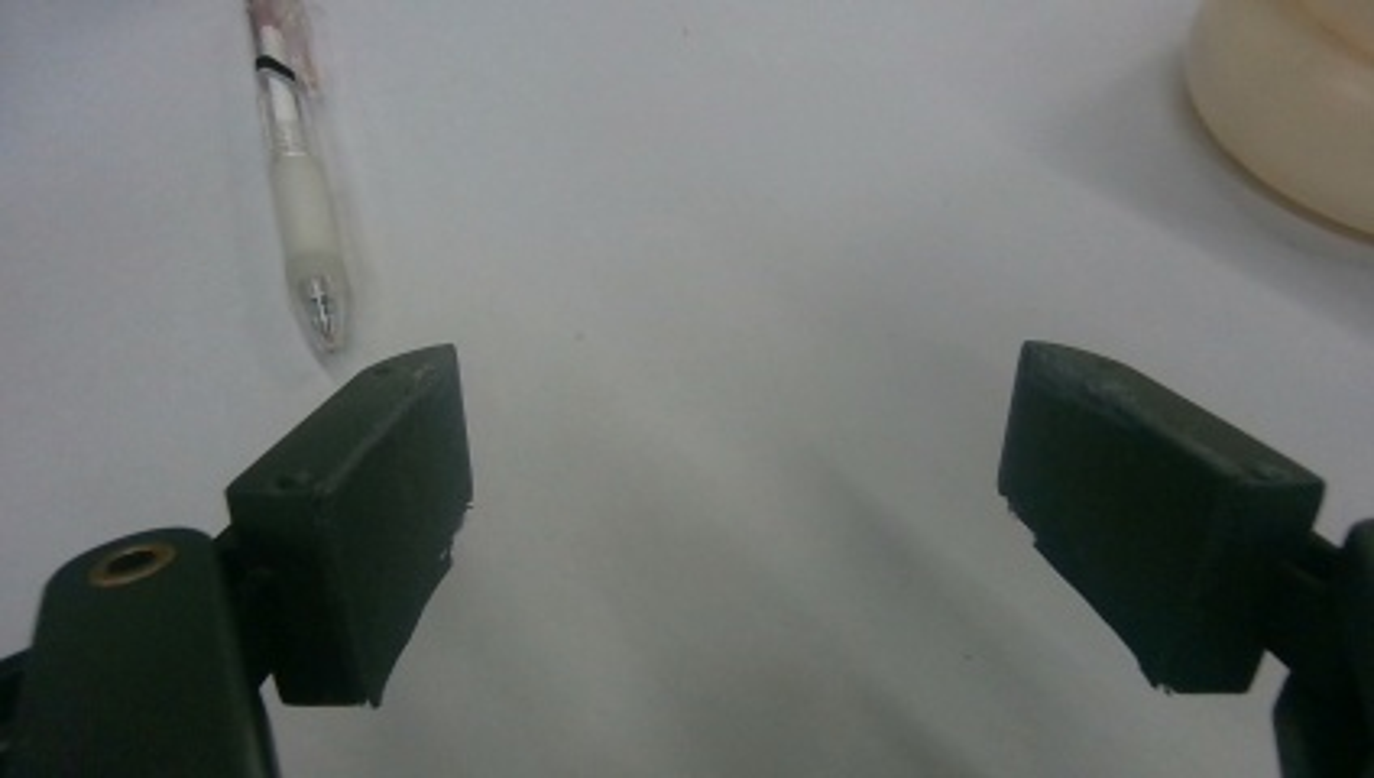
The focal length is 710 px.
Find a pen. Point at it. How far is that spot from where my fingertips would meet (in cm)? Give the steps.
Where the fingertips would meet: pixel (741, 429), depth ≈ 11.2 cm
Pen: pixel (306, 218), depth ≈ 15.8 cm
Forward = object depth - fingertip depth = 15.8 - 11.2 = 4.6 cm
Right of the fingertips ≈ -9.4 cm
Down from the fingertips ≈ -4.5 cm
Straight-line distance = sqrt(forward^2 + right^2 + down^2) = sqrt(4.6^2 + (-9.4)^2 + (-4.5)^2) = 11.4 cm
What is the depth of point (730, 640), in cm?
11.6
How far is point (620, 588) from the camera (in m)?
0.120
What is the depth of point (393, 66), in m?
0.195
